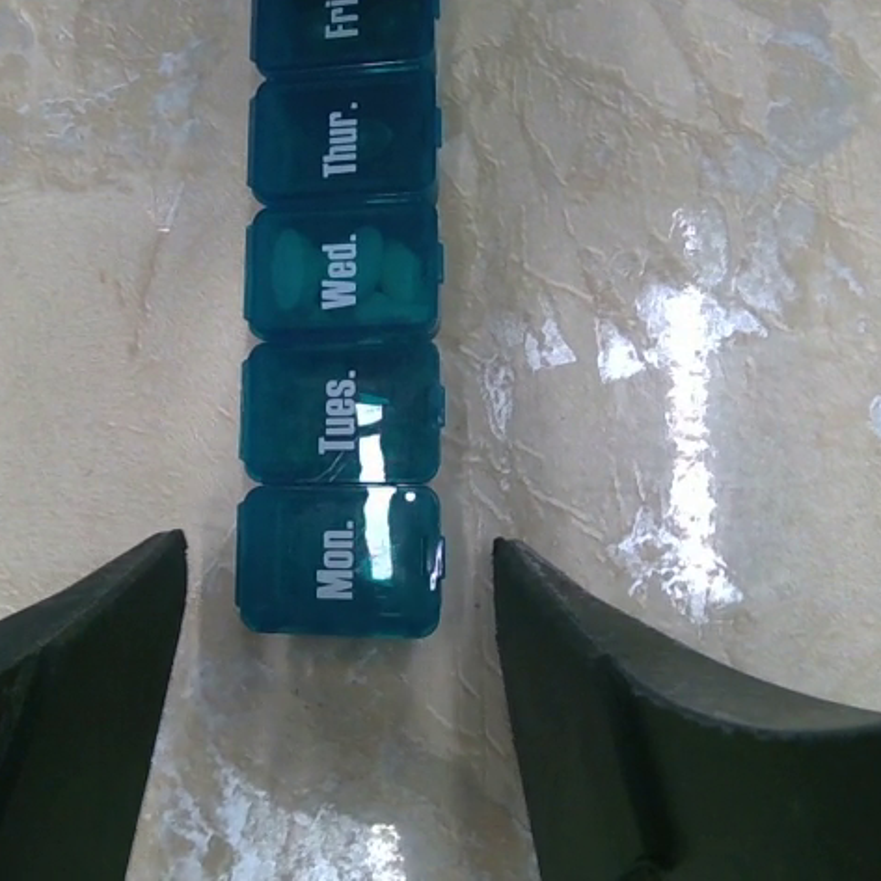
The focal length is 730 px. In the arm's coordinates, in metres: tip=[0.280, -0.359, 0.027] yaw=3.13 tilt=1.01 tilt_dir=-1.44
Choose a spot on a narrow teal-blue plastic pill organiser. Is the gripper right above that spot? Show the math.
Narrow teal-blue plastic pill organiser: pixel (339, 550)
Going straight down, the gripper lands at: (338, 559)
Offset right in the image ≈ 0.002 m
Offset up in the image ≈ 0.001 m
Image right, in the arm's axes = (cos(yaw), sin(yaw)) = (cos(3.13), sin(3.13)) = (-1.000, 0.012)
Image up, in the arm's axes = (-sin(yaw), cos(yaw)) = (-0.012, -1.000)
Move = offset right × image right + offset up × image up = 0.002 × (-1.000, 0.012) + 0.001 × (-0.012, -1.000) = (-0.002, -0.001) m
New position = tip + move = (0.280, -0.359) + (-0.002, -0.001) = (0.278, -0.360) m
Distance to move = √((-0.002)² + (-0.001)²) = 0.002 m
Lined up (within 0.02 m)? 0.002 < 0.02, so yes
